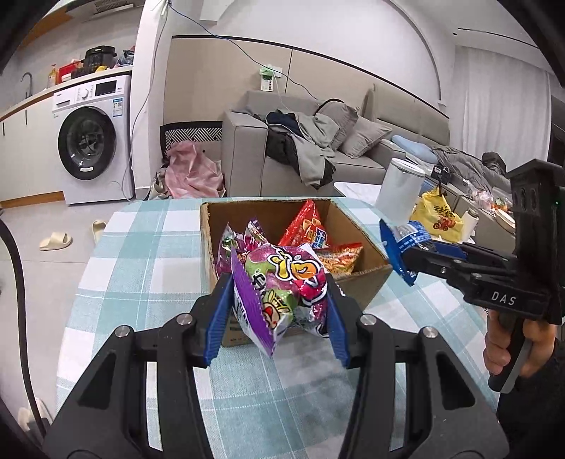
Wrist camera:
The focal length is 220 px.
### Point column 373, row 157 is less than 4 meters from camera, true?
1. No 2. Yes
2. Yes

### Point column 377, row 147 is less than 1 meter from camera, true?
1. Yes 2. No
2. No

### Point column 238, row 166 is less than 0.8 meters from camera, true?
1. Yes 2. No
2. No

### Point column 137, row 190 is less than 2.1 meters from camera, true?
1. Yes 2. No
1. Yes

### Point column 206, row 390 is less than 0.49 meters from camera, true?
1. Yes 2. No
1. Yes

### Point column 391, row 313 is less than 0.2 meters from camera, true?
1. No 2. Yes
1. No

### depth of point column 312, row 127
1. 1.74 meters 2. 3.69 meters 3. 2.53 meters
1. 1.74 meters

